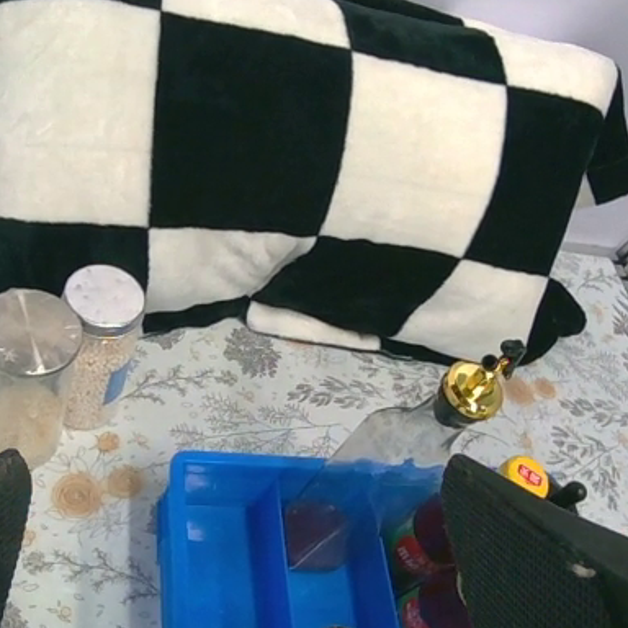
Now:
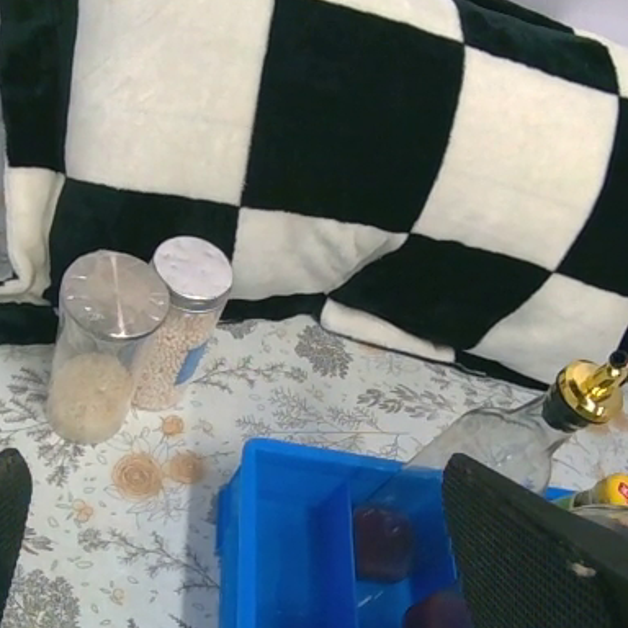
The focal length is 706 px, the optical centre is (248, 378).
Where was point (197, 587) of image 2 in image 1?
[141, 597]
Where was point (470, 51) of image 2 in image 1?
[357, 56]
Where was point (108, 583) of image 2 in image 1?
[55, 602]
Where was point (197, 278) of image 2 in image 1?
[109, 305]
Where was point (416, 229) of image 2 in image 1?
[323, 232]
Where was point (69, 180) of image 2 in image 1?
out of view
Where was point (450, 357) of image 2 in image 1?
[376, 345]
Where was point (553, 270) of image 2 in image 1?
[461, 257]
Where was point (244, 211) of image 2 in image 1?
[153, 232]
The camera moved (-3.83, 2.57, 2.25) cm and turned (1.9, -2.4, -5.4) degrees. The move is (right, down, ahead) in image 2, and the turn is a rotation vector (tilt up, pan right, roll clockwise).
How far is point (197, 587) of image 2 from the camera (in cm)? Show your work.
Match in image 1: (141, 597)
Lens distortion: small
Corrected for the turn = (141, 597) rotated by (-1.9, 2.4, 5.4) degrees = (149, 612)
Shift in x = 149 − 197 = -48 px
Pixels from centre = 149 − 248 = -99 px
Depth = (focal length × move right − pixels from centre × move ahead) ÷ shift = (706 × (-3.83) − (-99) × 2.25) ÷ (-48) = (-2703.98 − (-222.75)) ÷ (-48) = -2481.23 ÷ (-48) = 51.7 cm
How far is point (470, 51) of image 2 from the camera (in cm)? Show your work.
Match in image 1: (357, 56)
Lens distortion: small
Corrected for the turn = (357, 56) rotated by (-1.9, 2.4, 5.4) degrees = (414, 94)
Shift in x = 414 − 470 = -56 px
Pixels from centre = 414 − 248 = 166 px
Depth = (focal length × move right − pixels from centre × move ahead) ÷ shift = (706 × (-3.83) − 166 × 2.25) ÷ (-56) = (-2703.98 − 373.5) ÷ (-56) = -3077.48 ÷ (-56) = 55.0 cm
